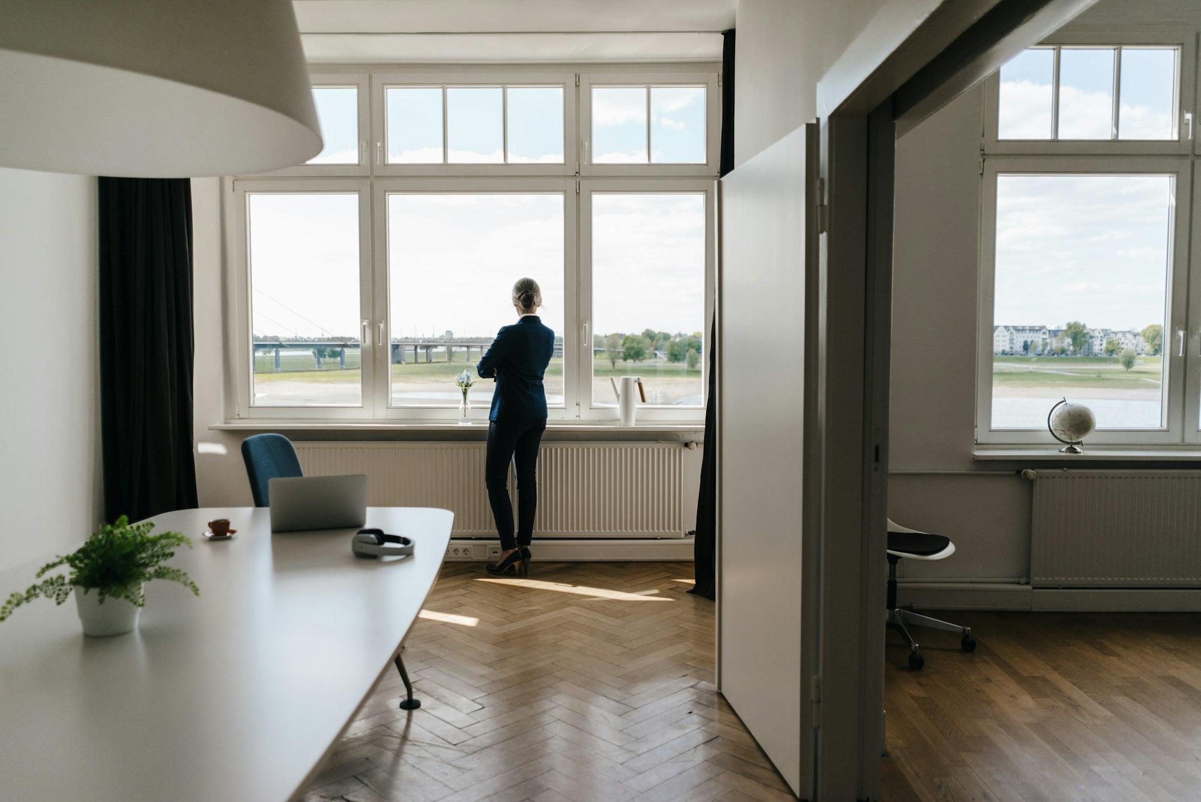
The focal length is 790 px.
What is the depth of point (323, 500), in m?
2.641
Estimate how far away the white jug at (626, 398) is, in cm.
494.9
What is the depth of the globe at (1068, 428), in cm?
416.8
